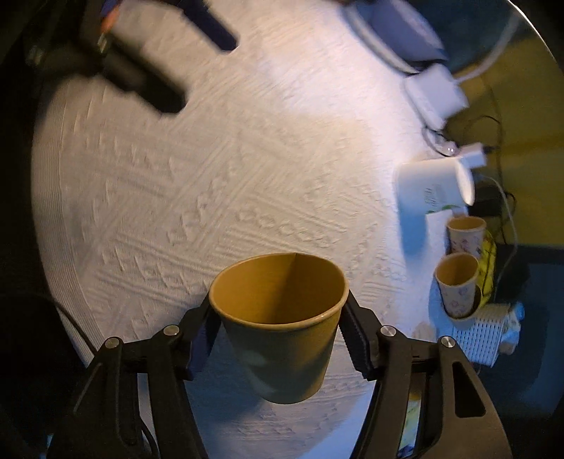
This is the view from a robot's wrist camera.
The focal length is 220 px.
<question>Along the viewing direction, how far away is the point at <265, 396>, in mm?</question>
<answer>105 millimetres or so.</answer>
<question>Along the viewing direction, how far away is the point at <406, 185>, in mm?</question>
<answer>214 millimetres or so.</answer>
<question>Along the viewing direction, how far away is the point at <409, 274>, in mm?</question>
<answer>232 millimetres or so.</answer>
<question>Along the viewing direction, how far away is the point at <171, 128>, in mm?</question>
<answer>139 millimetres or so.</answer>
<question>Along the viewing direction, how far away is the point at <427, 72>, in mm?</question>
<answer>228 millimetres or so.</answer>
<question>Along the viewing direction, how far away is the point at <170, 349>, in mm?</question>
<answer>65 millimetres or so.</answer>
